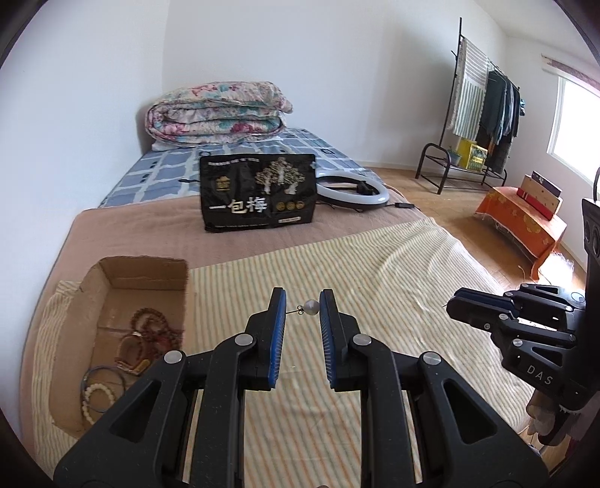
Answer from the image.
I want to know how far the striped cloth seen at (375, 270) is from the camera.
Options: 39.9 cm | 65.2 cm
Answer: 39.9 cm
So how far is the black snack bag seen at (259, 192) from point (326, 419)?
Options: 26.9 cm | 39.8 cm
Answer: 39.8 cm
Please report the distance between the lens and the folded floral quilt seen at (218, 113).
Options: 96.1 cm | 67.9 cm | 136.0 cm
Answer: 96.1 cm
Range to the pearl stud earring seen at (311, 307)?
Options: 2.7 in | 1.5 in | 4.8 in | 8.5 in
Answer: 4.8 in
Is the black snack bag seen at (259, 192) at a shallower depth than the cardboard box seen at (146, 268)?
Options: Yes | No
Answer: No
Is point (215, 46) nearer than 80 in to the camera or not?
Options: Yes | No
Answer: Yes
